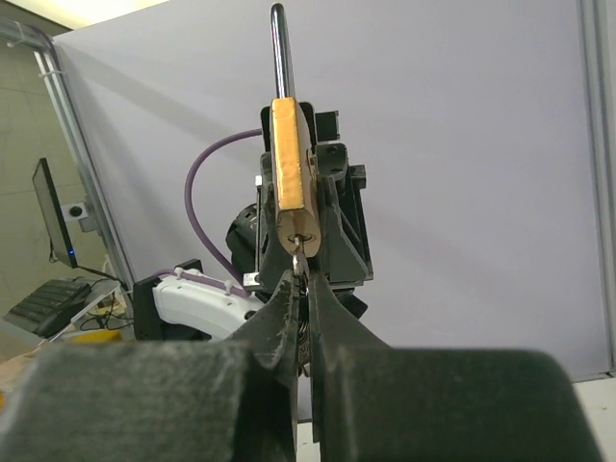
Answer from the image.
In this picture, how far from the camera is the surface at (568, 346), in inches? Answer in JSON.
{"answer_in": 31.9}
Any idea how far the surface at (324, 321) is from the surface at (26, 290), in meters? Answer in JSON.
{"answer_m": 3.228}
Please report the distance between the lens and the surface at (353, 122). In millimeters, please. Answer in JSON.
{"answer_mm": 746}
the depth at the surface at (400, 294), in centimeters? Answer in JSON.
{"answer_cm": 81.8}
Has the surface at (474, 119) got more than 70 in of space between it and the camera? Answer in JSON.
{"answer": false}
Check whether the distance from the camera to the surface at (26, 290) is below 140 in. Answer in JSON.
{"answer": true}
